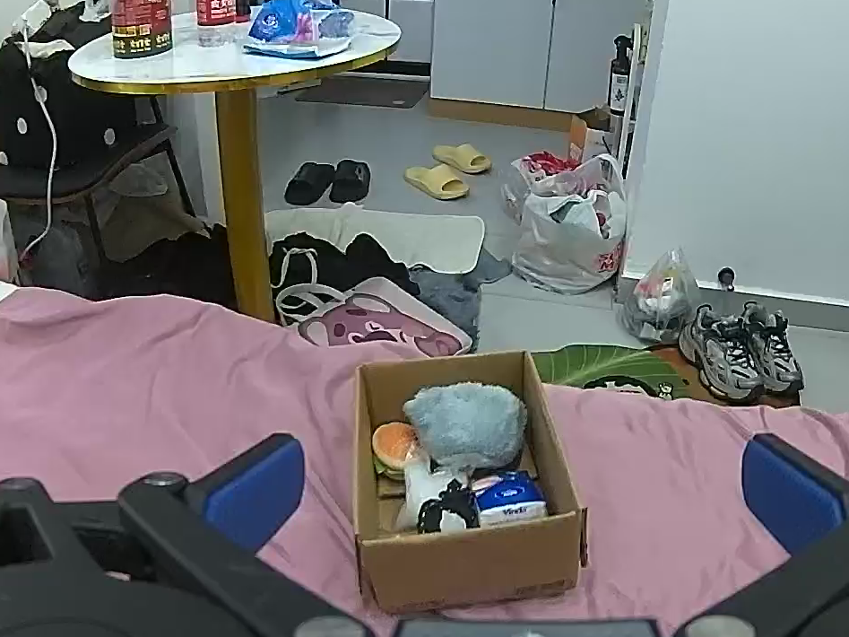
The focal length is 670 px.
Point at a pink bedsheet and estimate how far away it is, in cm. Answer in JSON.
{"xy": [83, 396], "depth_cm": 59.1}
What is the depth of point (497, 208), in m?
2.06
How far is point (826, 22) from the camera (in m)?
1.29
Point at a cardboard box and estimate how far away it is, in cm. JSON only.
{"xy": [536, 558], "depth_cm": 43.6}
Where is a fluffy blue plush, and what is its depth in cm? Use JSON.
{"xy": [467, 416], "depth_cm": 53.7}
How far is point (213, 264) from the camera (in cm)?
136.3
